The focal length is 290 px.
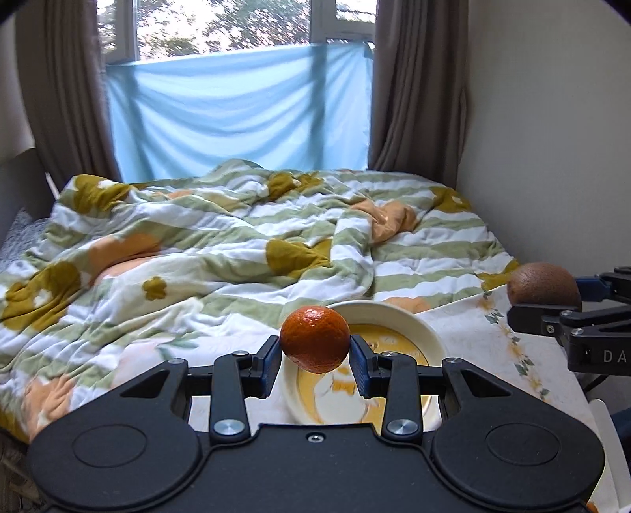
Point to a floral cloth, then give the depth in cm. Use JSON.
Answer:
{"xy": [485, 336], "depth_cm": 37.1}

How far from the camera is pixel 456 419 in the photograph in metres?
0.060

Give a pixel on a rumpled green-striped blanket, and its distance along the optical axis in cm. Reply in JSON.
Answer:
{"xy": [221, 245], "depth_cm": 77.3}

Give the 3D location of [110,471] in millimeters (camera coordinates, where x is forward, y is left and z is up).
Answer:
(38, 41, -39)

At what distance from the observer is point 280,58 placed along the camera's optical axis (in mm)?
1069

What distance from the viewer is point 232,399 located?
0.073 metres

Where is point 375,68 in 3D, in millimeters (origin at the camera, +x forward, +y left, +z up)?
(1038, -262, 908)

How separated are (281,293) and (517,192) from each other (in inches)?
36.25

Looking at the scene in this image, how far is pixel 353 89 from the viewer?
1.216 m

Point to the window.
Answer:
(223, 26)

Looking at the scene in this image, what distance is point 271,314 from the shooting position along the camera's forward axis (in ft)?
2.054

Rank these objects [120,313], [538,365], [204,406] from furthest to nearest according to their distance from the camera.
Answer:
[120,313]
[538,365]
[204,406]

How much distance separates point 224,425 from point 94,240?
965 millimetres

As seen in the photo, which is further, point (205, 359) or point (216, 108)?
point (216, 108)

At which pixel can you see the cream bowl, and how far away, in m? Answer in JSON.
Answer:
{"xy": [428, 336], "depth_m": 0.340}

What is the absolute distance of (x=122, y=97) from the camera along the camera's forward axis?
3.295 feet

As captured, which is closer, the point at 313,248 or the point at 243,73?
the point at 313,248

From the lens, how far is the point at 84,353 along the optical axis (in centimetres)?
52.1

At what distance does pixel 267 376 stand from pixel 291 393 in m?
0.198

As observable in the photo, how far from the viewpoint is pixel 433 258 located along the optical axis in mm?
801

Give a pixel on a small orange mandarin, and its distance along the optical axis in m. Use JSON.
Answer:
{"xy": [314, 339], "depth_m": 0.124}

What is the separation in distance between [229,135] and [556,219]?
4.645ft
